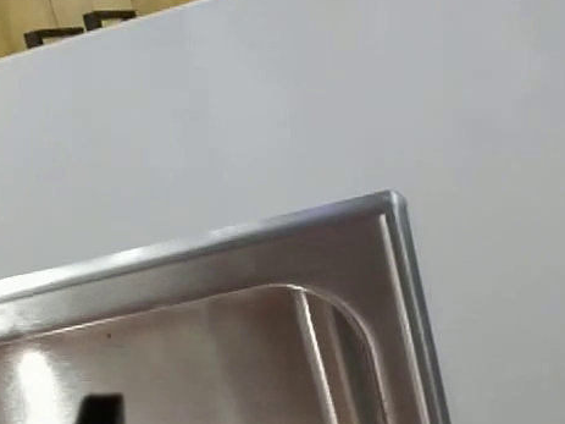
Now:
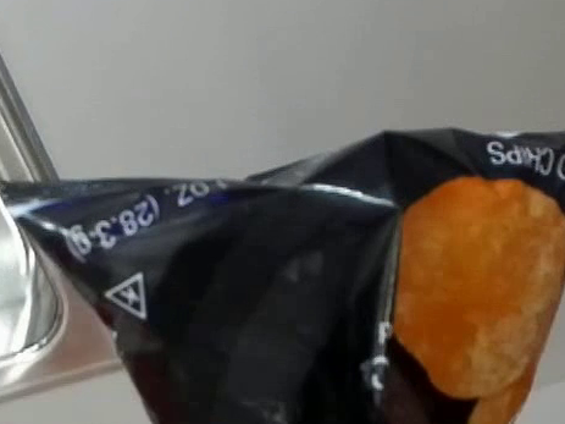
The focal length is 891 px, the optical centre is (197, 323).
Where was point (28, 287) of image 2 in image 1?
out of view
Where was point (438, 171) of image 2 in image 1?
moved
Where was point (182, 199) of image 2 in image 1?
moved
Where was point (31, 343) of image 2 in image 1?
out of view
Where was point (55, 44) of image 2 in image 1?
out of view
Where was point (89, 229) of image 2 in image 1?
moved
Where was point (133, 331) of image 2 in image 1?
moved
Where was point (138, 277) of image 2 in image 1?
moved
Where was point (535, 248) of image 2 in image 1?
out of view
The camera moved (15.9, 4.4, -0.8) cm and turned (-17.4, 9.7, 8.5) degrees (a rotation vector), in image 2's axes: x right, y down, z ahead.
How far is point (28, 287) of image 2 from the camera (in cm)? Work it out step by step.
Match in image 1: out of view, so can't triangulate
Depth ≈ 65.0 cm
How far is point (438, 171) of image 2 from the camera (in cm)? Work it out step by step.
Match in image 1: it moved, so can't triangulate
Depth ≈ 15.6 cm
